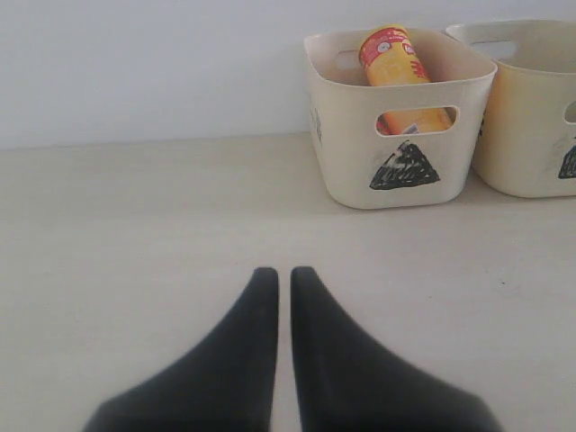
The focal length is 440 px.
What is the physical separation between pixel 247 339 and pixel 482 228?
0.42m

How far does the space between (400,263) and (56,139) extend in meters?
0.54

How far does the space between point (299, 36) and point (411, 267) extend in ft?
1.19

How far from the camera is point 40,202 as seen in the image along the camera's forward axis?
1.772 feet

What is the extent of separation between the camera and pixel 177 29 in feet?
1.95

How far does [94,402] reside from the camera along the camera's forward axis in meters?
0.30

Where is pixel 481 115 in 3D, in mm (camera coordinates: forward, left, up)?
(436, -190, 78)

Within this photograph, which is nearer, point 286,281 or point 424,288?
point 286,281

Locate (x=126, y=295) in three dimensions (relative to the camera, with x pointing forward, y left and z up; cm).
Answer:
(39.1, 14.0, -8.7)

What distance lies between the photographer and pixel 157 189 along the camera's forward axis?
0.55 m

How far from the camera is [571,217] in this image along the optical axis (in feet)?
1.49

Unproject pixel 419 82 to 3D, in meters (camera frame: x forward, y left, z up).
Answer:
(0.517, -0.155, 0.132)

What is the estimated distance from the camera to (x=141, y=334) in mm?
351

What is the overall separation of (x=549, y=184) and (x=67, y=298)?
48.5 centimetres

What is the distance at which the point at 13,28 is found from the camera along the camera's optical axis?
585 mm

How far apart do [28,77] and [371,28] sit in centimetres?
47.7

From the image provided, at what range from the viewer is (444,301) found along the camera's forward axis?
36.3 cm

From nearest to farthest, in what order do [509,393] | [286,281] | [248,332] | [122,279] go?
[248,332]
[286,281]
[509,393]
[122,279]

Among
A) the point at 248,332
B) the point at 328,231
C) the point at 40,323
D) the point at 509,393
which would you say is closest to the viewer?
the point at 248,332

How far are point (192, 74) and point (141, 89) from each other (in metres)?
0.08

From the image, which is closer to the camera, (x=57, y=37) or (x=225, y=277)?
(x=225, y=277)

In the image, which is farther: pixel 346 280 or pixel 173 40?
pixel 173 40

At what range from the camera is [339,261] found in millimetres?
413
